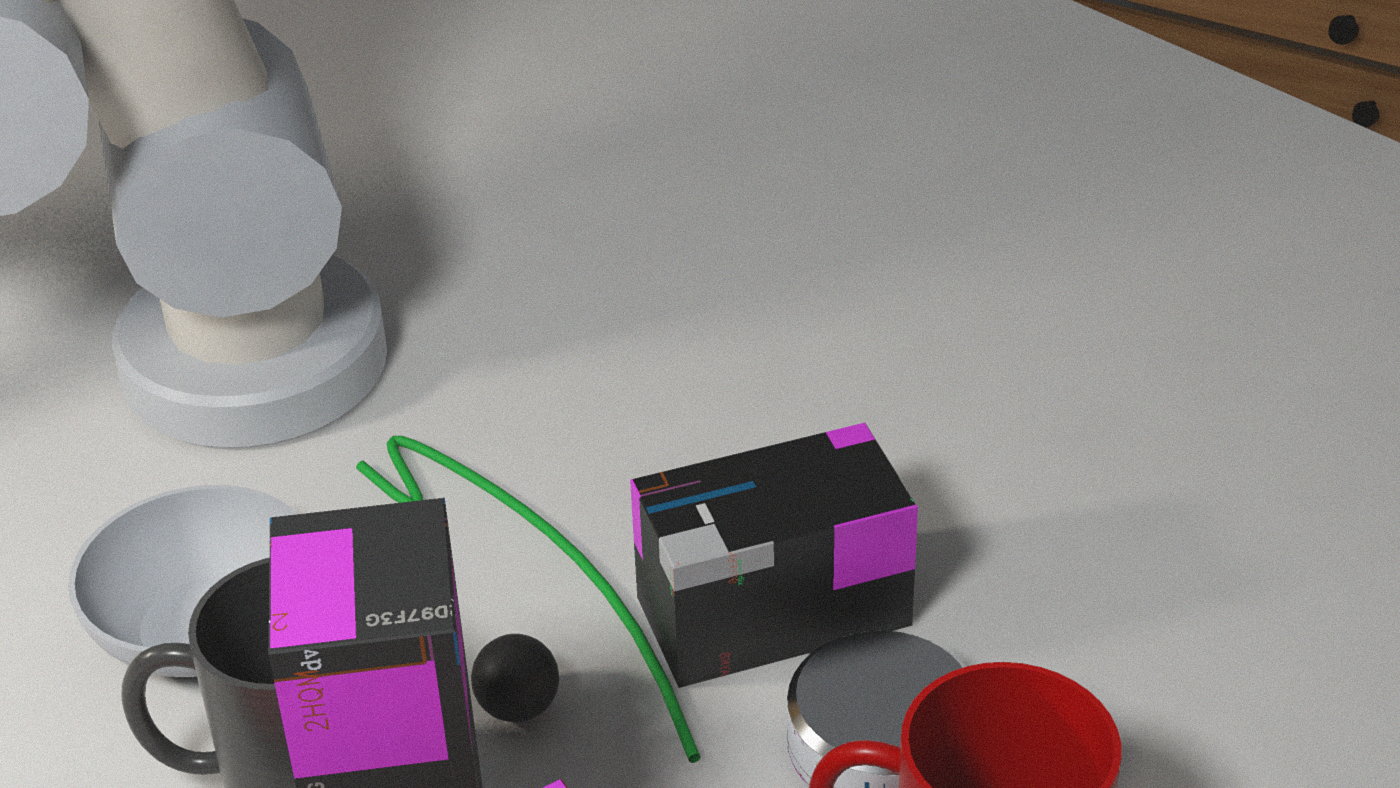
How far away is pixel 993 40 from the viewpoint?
1.478 meters

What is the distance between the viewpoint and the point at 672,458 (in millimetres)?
1162

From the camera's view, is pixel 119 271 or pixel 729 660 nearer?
pixel 729 660

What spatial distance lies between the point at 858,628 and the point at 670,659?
9.0cm

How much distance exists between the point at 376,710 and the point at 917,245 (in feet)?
1.961

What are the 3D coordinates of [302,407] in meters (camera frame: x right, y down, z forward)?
(-0.206, 0.007, 1.169)

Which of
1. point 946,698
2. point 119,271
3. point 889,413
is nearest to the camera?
point 946,698

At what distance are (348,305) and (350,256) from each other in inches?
3.99

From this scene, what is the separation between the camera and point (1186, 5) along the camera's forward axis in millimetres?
2178

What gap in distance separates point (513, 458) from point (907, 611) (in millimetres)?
233

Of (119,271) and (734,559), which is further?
(119,271)

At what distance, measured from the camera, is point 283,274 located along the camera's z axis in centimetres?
112.7

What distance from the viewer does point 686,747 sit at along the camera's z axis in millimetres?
1003

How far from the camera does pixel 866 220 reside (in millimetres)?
1323

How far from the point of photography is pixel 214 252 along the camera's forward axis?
1.108m

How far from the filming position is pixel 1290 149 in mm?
1370

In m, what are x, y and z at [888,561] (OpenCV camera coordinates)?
(0.086, 0.077, 1.031)
